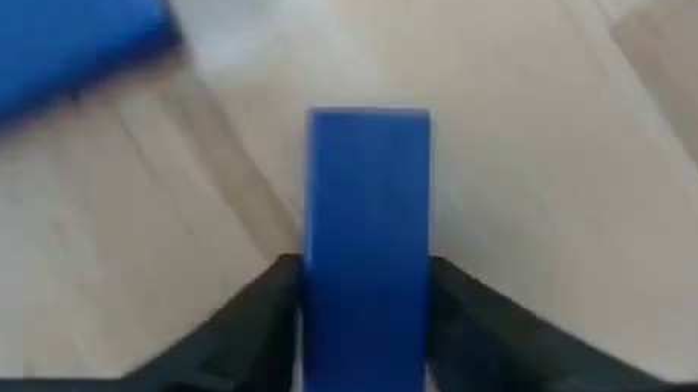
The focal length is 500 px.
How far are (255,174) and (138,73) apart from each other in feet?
0.10

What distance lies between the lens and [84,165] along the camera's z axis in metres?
0.10

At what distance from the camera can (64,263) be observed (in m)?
0.10

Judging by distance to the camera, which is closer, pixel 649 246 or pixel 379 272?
pixel 379 272

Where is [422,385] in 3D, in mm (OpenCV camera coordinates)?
(13, 35, 92)

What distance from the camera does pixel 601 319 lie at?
113 millimetres

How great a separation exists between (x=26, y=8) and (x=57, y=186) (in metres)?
0.04

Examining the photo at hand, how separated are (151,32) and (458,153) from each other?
6.7 cm

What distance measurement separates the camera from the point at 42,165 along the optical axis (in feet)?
0.31

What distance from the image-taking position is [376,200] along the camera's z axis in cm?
9.0

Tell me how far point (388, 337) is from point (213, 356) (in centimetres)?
3.9

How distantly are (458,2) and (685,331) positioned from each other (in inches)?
3.54

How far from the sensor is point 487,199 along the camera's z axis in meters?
0.11

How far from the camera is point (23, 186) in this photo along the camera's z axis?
9.5 centimetres

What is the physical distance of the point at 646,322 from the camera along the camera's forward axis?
115 mm

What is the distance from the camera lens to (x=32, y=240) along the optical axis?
0.10 metres

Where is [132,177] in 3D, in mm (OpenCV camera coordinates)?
(-44, -4, 98)

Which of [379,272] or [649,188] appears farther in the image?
[649,188]

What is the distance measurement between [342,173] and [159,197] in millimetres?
39

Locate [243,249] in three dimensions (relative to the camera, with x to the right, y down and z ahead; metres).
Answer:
(-0.022, 0.011, 0.102)
